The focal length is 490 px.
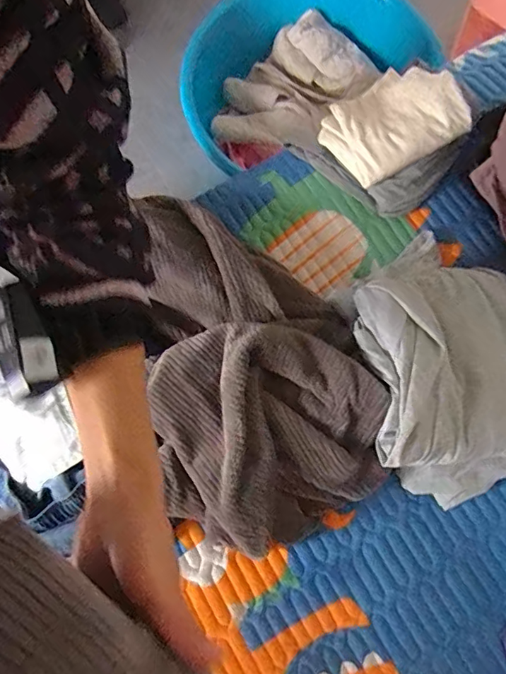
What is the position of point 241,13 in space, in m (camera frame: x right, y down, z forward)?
(-0.029, -0.818, 1.247)

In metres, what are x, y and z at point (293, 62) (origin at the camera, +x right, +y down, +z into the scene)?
(0.101, -0.686, 1.234)

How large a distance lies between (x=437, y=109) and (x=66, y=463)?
2.023ft

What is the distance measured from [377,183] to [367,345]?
247 mm

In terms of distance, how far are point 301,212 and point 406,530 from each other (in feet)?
1.385

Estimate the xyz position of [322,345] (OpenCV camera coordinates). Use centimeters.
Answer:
(7.3, 0.9, 51.8)

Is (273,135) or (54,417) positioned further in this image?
(273,135)

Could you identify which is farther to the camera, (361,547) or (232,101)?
(232,101)

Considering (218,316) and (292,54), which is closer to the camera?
(218,316)

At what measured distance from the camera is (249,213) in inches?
27.09

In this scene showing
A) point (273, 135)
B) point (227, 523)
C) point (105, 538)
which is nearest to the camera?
point (105, 538)

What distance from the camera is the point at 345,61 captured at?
3.907ft

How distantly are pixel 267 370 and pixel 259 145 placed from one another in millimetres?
836

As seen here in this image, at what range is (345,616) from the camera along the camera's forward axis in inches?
21.37

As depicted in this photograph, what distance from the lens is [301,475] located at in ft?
1.734

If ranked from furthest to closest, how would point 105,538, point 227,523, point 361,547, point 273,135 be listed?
1. point 273,135
2. point 361,547
3. point 227,523
4. point 105,538

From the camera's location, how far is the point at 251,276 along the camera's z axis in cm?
58.8

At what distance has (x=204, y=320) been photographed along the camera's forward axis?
1.963ft

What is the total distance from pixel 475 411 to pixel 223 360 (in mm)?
270

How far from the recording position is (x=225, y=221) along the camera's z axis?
2.250ft

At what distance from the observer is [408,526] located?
0.565m

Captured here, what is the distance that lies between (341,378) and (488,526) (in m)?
0.253

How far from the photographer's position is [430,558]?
555mm
